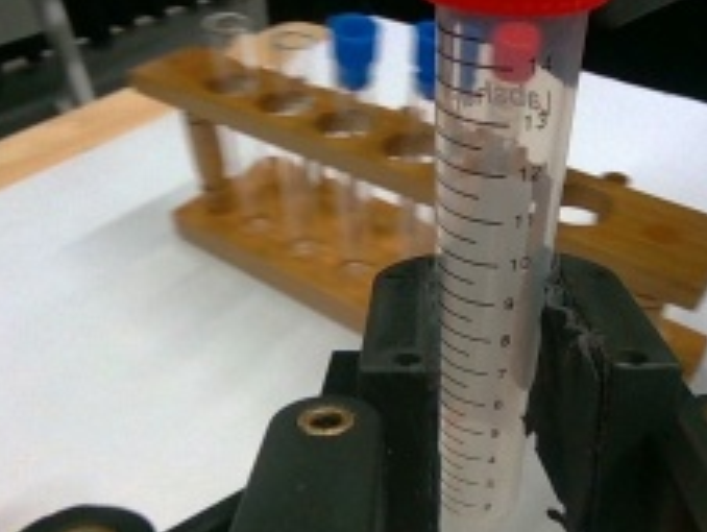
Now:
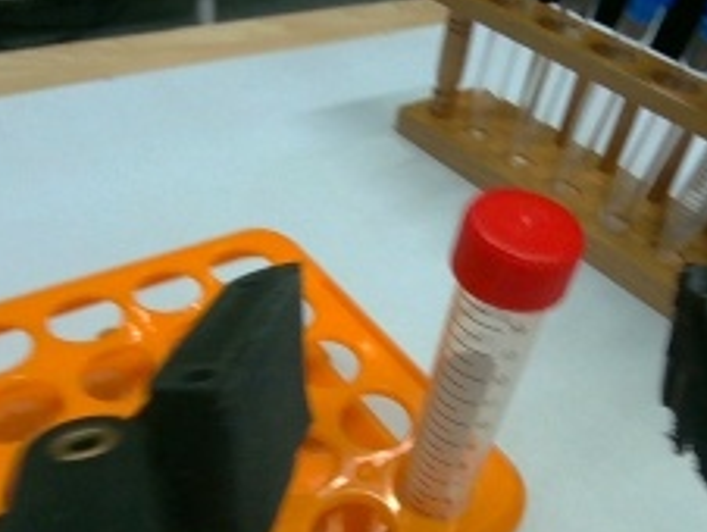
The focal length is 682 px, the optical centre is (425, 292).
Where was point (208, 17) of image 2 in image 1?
[82, 85]
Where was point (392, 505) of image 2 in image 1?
out of view
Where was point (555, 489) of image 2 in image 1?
out of view
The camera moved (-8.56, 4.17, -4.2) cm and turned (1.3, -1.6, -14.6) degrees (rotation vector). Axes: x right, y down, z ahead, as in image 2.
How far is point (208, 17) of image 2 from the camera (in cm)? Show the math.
Same point in image 1: (82, 85)
Lens distortion: small
Corrected for the turn = (82, 85) rotated by (-1.3, 1.6, 14.6) degrees = (168, 29)
Parallax in x = 168 - 208 = -40 px
Pixels from centre = 168 - 425 = -257 px
Depth = (focal length * move right - pixels from centre * move ahead) / parallax = (682 * (-8.56) - (-257) * (-4.2)) / (-40) = (-5837.92 - 1079.4) / (-40) = -6917.32 / (-40) = 172.9 cm
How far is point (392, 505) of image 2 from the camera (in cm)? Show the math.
Same point in image 1: out of view, so can't triangulate
Depth by eye ≈ 15.0 cm
